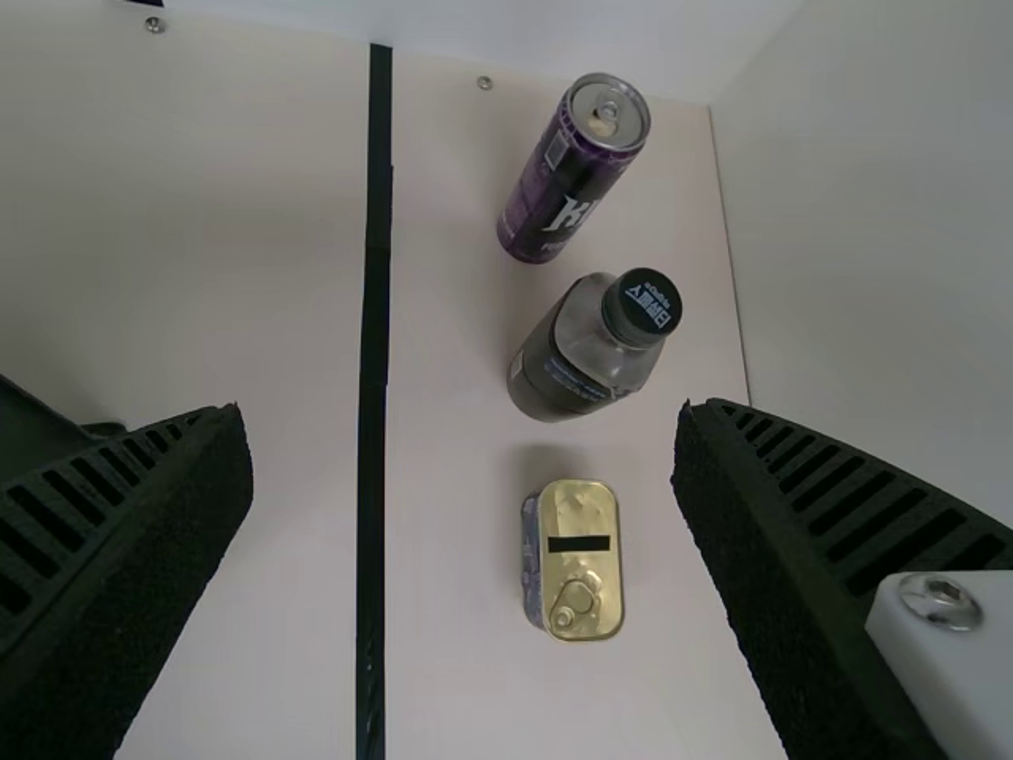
Moving a pointer leftward across the image, is the black strip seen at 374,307 reached after the bottle seen at 592,352?

yes

The black strip is not as close as the bottle seen at 592,352 to which side edge of the photo, right or left?

right

